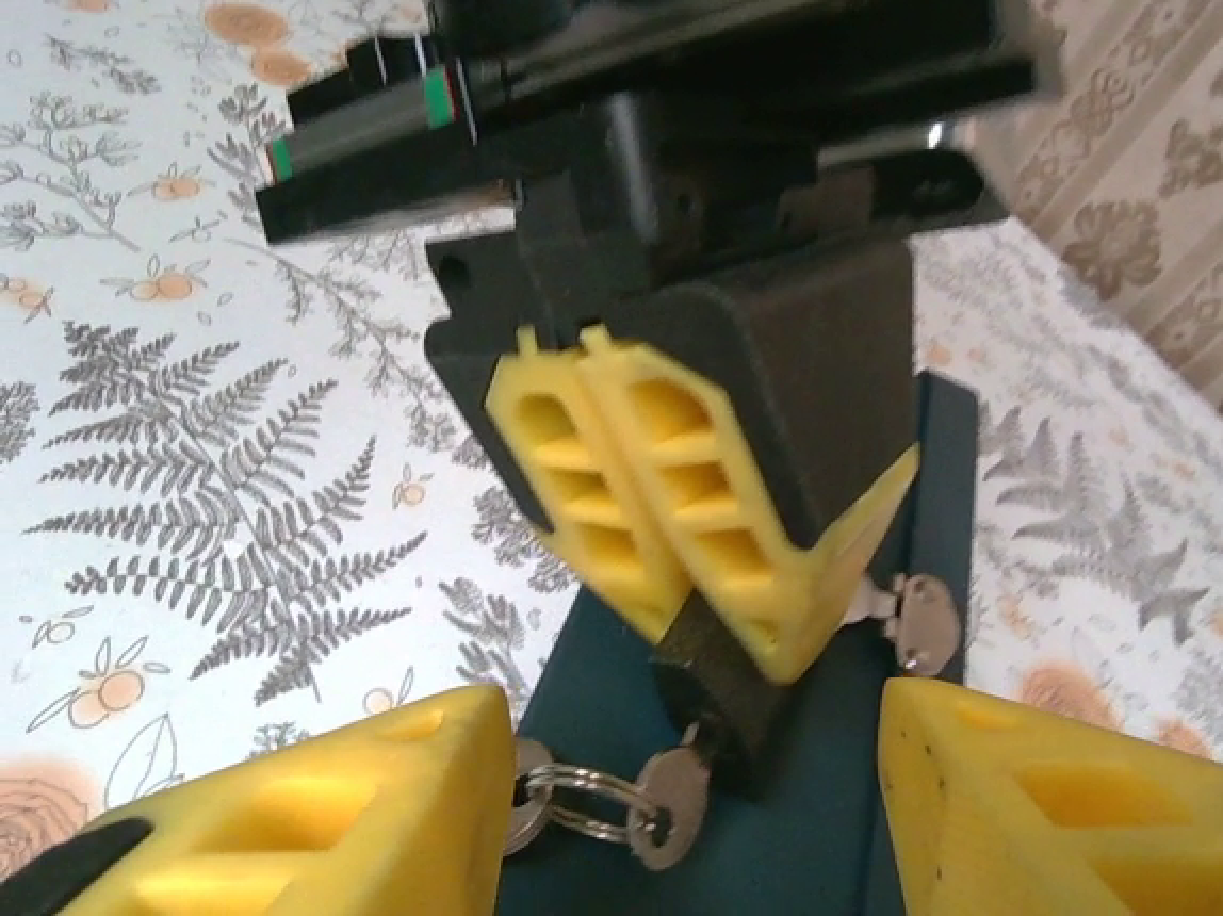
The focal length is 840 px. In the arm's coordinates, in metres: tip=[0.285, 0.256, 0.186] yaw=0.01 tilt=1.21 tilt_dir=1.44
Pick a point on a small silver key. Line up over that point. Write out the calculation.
Small silver key: at (674, 778)
Going straight down, the gripper lands at: (622, 804)
Offset right in the image ≈ 0.007 m
Offset up in the image ≈ 0.005 m
Image right, in the arm's axes = (cos(yaw), sin(yaw)) = (cos(0.01), sin(0.01)) = (1.000, 0.010)
Image up, in the arm's axes = (-sin(yaw), cos(yaw)) = (-0.010, 1.000)
Move = offset right * image right + offset up * image up = 0.007 * (1.000, 0.010) + 0.005 * (-0.010, 1.000) = (0.007, 0.005) m
New position = tip + move = (0.285, 0.256) + (0.007, 0.005) = (0.292, 0.261) m
Distance to move = sqrt(0.007^2 + 0.005^2) = 0.009 m
Lined up before moving (within 0.02 m)? 0.009 < 0.02, so yes
